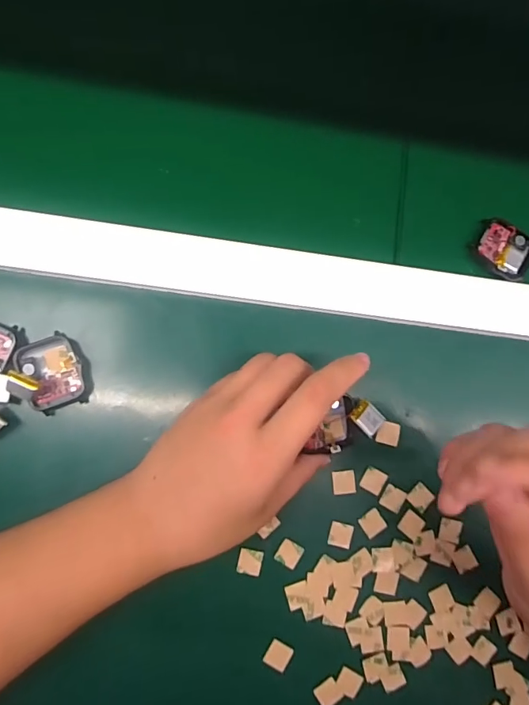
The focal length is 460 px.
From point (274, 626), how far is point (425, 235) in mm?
296

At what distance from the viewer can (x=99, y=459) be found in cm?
28.7

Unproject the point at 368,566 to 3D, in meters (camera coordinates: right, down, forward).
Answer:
(0.071, 0.147, 0.313)

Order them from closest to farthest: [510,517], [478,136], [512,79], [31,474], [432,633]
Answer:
[510,517], [31,474], [432,633], [512,79], [478,136]

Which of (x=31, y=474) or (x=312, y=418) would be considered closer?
(x=312, y=418)

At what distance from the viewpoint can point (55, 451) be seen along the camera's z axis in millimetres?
291

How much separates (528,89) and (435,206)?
67.2cm

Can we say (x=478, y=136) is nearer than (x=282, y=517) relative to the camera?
No

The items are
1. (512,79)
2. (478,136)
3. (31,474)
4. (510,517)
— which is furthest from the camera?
(478,136)

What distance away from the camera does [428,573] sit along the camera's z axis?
0.318 meters

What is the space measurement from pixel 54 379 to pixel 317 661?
0.835 feet

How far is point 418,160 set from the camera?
0.362m

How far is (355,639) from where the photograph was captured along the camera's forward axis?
30.9 centimetres

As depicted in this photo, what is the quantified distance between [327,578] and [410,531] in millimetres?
66

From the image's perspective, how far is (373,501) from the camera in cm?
31.8

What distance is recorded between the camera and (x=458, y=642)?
12.46 inches

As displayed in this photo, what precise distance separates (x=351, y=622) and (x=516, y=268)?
27.9 cm

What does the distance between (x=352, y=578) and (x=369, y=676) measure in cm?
6.5

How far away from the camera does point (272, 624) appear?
30.4cm

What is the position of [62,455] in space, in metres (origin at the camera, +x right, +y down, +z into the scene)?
(-0.128, 0.065, 0.290)

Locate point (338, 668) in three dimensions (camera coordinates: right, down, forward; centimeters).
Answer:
(5.0, 21.1, 30.6)

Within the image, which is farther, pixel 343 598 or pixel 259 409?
pixel 343 598

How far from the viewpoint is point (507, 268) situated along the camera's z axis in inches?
13.28
